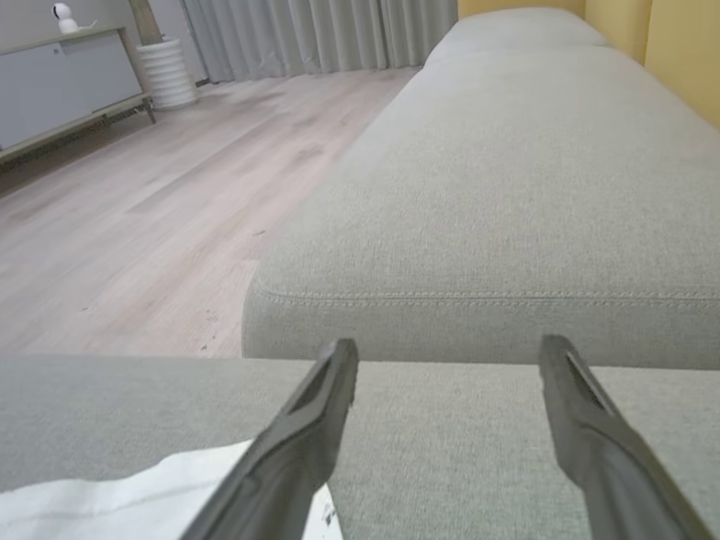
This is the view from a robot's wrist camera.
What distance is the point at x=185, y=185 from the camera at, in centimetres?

Looks like 179.8 cm.

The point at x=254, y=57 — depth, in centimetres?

351.2 cm from the camera.

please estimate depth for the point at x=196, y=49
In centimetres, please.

Roughly 357.9 cm from the viewpoint.

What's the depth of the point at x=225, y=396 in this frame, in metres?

The camera is 0.266 m from the point at x=225, y=396.

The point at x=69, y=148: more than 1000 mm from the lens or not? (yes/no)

Yes.

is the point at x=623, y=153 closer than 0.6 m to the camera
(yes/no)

Yes.

